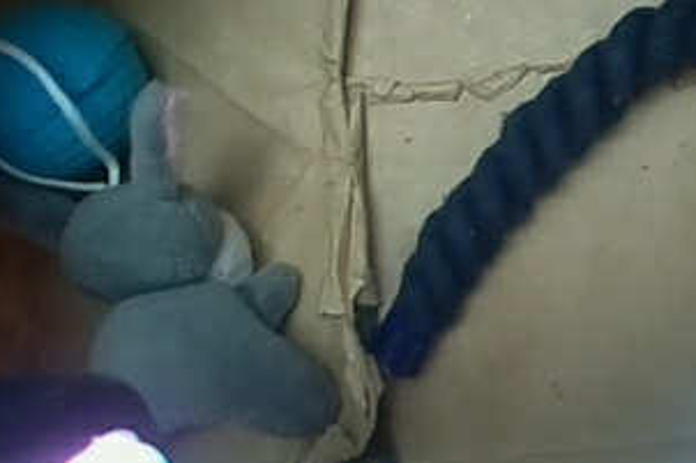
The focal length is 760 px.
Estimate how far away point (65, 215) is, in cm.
16.3
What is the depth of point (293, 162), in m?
0.185
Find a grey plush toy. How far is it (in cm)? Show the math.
Pixel: (187, 332)
Edges: (95, 340), (242, 237)
Apparent span = √((242 − 95)² + (340 − 237)²) = 179 px
Real span ≈ 3.7 cm
Distance = focal length × real span ÷ apparent span = 760 × 3.7 ÷ 179 = 15.7 cm
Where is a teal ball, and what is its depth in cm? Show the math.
Pixel: (79, 44)
Edges: (29, 173), (76, 4)
Apparent span = √((76 − 29)² + (173 − 4)²) = 175 px
Real span ≈ 3.9 cm
Distance = focal length × real span ÷ apparent span = 760 × 3.9 ÷ 175 = 16.9 cm
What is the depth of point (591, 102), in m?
0.160
